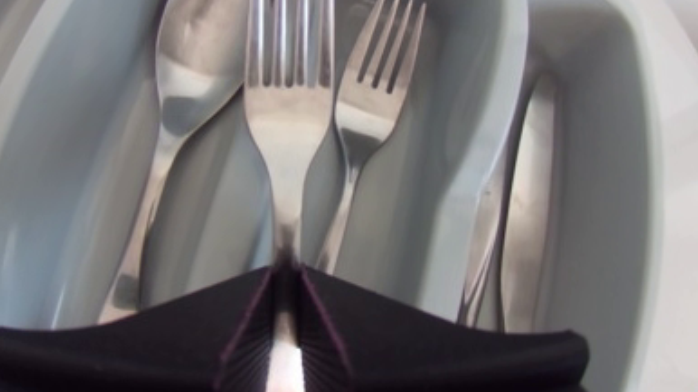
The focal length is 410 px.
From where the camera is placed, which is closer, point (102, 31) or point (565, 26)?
point (102, 31)

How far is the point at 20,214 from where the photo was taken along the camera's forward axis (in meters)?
0.088

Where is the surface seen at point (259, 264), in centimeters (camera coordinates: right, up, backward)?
(-2.5, -1.9, -11.2)

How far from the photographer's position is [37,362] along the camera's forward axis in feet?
0.134

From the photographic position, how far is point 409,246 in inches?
5.09

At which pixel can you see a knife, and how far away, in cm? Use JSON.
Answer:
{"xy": [523, 188], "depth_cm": 15.6}

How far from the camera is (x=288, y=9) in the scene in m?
0.106

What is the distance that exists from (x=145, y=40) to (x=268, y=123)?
72mm

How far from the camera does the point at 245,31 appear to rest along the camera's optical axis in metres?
0.131

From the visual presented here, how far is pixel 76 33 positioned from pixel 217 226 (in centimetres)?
7.0

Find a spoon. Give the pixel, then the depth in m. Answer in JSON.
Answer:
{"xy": [188, 44], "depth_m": 0.126}

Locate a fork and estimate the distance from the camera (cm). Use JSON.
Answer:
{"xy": [284, 62], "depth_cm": 10.8}

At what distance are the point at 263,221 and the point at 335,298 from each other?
4.5 centimetres

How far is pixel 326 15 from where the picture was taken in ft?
0.355

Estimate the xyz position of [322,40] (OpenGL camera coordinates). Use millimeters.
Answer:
(-7, 44, -110)

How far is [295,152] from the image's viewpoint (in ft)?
0.360

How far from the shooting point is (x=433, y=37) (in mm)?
147

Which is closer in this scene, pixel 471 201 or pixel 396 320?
pixel 396 320

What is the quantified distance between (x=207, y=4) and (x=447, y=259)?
0.116 meters

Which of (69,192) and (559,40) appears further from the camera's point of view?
(559,40)
